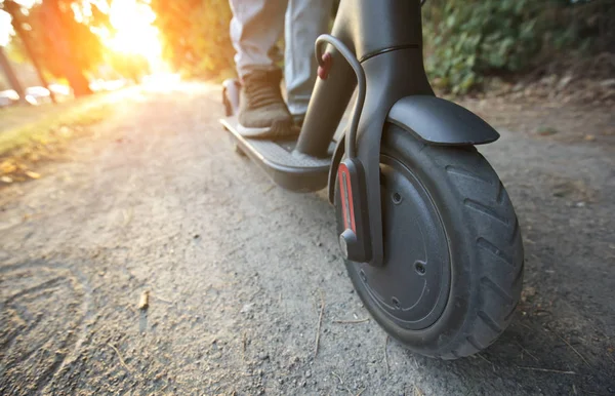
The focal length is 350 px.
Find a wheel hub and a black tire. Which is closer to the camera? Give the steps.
Wheel hub: at (409, 252), depth: about 35.7 cm
Black tire: at (464, 245), depth: about 30.1 cm
Depths: 30.1 < 35.7
Closer: black tire
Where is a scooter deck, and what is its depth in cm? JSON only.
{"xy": [283, 160], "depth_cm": 58.3}
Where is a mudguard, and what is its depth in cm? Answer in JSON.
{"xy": [428, 126], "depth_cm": 31.6}
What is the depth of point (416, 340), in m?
0.358
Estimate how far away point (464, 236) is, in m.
0.299
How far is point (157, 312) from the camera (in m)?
0.475
